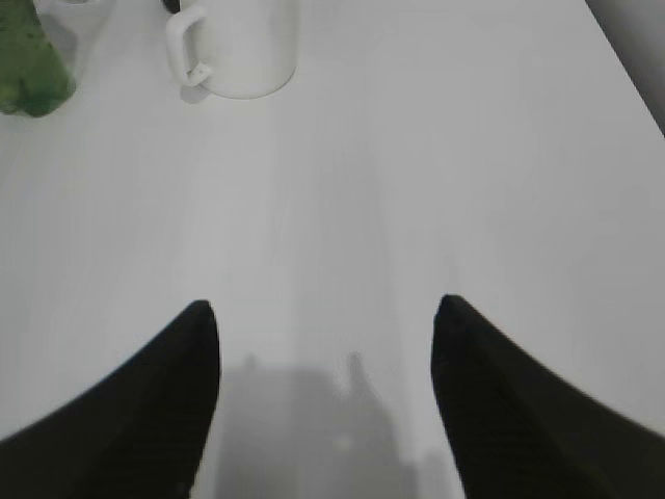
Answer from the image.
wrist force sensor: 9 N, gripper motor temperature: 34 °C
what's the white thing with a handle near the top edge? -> it looks like a white mug, partly cut off by the top of the photo.
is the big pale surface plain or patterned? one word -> plain
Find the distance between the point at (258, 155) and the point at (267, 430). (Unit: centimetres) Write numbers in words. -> seventeen centimetres
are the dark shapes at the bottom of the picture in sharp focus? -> no, they look blurry and out of focus.
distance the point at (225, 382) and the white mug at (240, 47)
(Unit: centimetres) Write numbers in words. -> twenty-one centimetres
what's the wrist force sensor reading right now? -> the wrist force sensor reads 9 N.
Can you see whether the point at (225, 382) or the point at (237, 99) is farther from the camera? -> the point at (237, 99)
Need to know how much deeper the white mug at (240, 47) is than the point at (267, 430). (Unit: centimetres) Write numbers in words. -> nine centimetres
